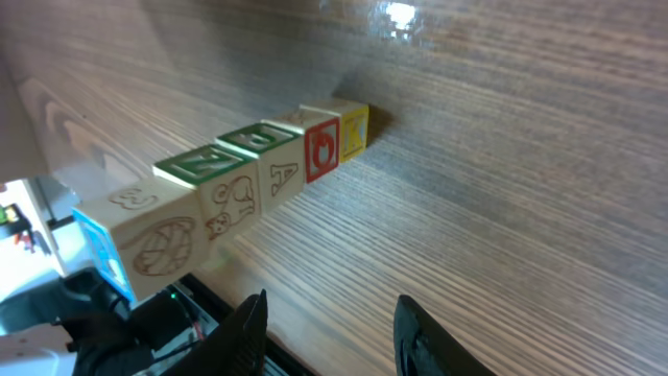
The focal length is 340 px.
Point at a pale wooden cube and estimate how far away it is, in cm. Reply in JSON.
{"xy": [142, 225], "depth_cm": 10.6}
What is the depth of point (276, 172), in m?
0.15
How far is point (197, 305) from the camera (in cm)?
42.9
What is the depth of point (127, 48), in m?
0.34
